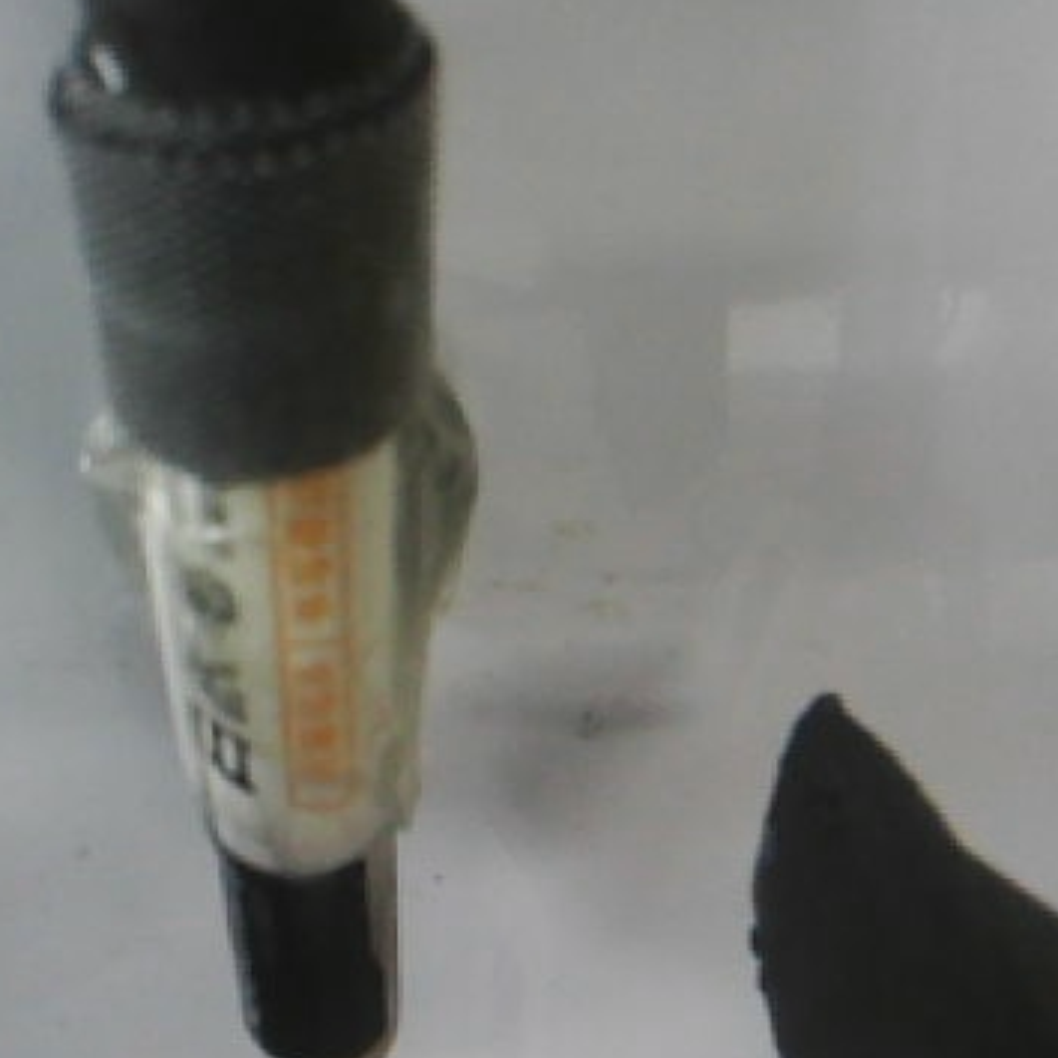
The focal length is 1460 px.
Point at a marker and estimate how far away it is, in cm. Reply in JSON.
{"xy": [279, 455], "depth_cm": 8.3}
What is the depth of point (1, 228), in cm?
10.3
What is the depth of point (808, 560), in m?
0.132
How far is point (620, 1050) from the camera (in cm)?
20.3
